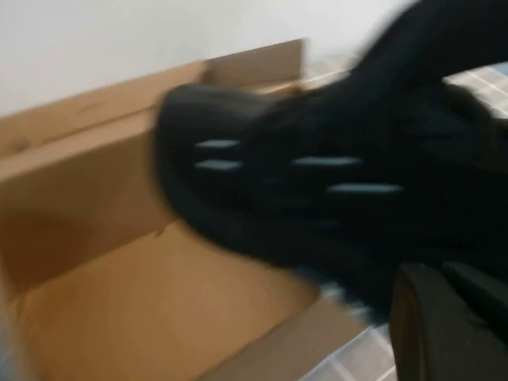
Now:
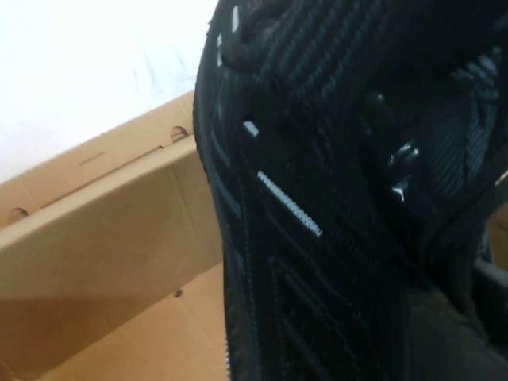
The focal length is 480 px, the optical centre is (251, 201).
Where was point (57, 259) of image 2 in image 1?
[82, 182]
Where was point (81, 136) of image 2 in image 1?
[83, 87]
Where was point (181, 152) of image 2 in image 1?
hidden
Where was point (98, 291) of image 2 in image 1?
[102, 216]
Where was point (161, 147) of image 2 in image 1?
[148, 110]
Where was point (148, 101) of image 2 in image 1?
[145, 69]
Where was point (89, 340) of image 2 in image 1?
[83, 256]
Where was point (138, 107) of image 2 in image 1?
[136, 71]
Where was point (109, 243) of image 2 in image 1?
[122, 177]
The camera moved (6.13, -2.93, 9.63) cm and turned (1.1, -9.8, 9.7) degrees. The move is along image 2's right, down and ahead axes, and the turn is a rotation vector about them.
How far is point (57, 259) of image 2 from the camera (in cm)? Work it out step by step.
Same point in image 1: (82, 182)
Lens distortion: small
Without the rotation = (82, 182) rotated by (-1.1, 9.8, -9.7) degrees = (170, 213)
Parallax in x = 170 − 57 = 113 px
Pixels from centre = 170 − 251 = -81 px
Depth = (focal length × move right − pixels from centre × move ahead) / parallax = (480 × 6.13 − (-81) × 9.63) / 113 = (2942.4 − (-780.03)) / 113 = 3722.43 / 113 = 32.9 cm
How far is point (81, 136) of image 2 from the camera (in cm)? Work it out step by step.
Same point in image 1: (83, 87)
Lens distortion: small
Without the rotation = (83, 87) rotated by (-1.1, 9.8, -9.7) degrees = (156, 123)
Parallax in x = 156 − 81 = 75 px
Pixels from centre = 156 − 251 = -95 px
Depth = (focal length × move right − pixels from centre × move ahead) / parallax = (480 × 6.13 − (-95) × 9.63) / 75 = (2942.4 − (-914.85)) / 75 = 3857.25 / 75 = 51.4 cm
